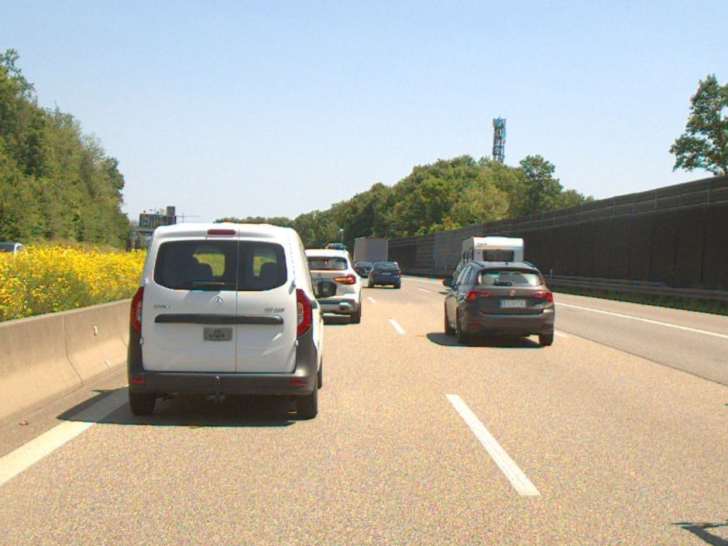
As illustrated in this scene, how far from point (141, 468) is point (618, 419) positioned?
5.36 m

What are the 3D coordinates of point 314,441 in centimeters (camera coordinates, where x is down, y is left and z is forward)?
(136, 41, 1058)

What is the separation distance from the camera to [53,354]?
1358 centimetres

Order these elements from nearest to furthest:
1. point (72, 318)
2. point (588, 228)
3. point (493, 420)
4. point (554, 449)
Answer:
1. point (554, 449)
2. point (493, 420)
3. point (72, 318)
4. point (588, 228)

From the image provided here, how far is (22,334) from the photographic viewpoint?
40.2 ft

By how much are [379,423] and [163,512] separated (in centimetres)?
452

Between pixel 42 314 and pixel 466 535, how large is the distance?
9.26 m

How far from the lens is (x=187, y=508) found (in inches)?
305

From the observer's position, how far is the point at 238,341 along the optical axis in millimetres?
10694

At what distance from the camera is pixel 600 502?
8228 millimetres

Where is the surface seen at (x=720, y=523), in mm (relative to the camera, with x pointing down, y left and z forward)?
(1432, -2138, 7551)

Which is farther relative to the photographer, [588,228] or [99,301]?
[588,228]

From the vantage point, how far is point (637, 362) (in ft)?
64.7

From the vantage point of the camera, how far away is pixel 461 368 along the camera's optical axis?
18.1 m

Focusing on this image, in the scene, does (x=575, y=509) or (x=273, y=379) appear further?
(x=273, y=379)

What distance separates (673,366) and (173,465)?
37.6ft

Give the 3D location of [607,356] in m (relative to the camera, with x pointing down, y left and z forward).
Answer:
(1.31, -4.02, 20.70)

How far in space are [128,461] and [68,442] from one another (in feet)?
3.53

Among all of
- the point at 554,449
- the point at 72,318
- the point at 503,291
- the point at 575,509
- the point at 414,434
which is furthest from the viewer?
the point at 503,291

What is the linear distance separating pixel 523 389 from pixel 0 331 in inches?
255

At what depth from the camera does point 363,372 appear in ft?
56.7

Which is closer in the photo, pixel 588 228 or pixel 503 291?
pixel 503 291

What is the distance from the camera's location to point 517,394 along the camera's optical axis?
14.7 metres
